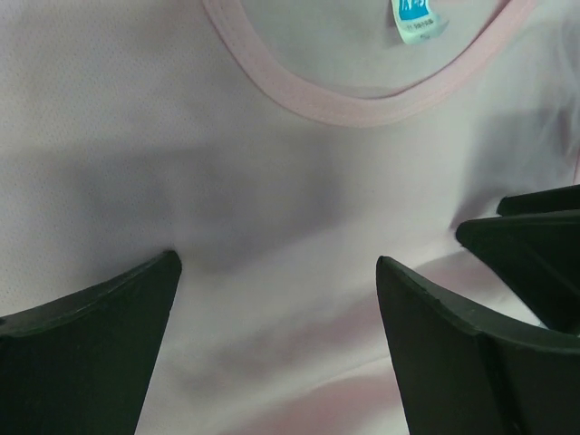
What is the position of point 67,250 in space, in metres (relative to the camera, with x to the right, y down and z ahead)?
(-0.081, 0.011, 0.128)

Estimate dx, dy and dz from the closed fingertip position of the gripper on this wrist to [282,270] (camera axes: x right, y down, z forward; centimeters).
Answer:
(0.3, 0.8, 2.8)

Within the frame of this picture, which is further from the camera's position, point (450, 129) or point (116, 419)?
point (450, 129)

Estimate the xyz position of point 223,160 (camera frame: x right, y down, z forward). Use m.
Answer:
(-0.026, -0.024, 0.143)

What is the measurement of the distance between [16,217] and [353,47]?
0.145 meters

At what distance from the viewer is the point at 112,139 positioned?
0.123 meters

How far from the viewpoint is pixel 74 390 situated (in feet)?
0.264

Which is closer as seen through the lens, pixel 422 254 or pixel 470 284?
pixel 422 254

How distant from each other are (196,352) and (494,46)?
22.5cm

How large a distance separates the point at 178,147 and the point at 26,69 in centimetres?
5.0

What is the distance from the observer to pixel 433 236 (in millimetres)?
227

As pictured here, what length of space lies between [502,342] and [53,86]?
0.455 feet

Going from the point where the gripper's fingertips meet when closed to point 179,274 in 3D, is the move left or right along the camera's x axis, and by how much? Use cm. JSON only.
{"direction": "left", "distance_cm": 4.1}

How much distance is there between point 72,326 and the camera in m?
0.079

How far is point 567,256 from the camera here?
0.171 metres

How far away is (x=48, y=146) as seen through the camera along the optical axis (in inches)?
4.54

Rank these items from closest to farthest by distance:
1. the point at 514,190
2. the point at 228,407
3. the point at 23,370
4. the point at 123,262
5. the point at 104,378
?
the point at 23,370
the point at 104,378
the point at 123,262
the point at 228,407
the point at 514,190

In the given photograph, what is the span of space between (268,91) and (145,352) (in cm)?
10.7

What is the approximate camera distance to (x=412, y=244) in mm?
220

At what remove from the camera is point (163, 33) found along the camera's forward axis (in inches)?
4.72

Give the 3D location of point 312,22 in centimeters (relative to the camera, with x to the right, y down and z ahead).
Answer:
(0.9, -7.9, 14.1)

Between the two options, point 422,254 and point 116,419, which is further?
point 422,254

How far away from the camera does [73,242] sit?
128 mm

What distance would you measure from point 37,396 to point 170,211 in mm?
82

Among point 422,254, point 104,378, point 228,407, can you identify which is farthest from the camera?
point 422,254

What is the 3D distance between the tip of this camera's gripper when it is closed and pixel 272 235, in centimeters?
2.1

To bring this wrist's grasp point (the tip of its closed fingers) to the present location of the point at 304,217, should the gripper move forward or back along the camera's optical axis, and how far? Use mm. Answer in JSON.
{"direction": "forward", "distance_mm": 24}
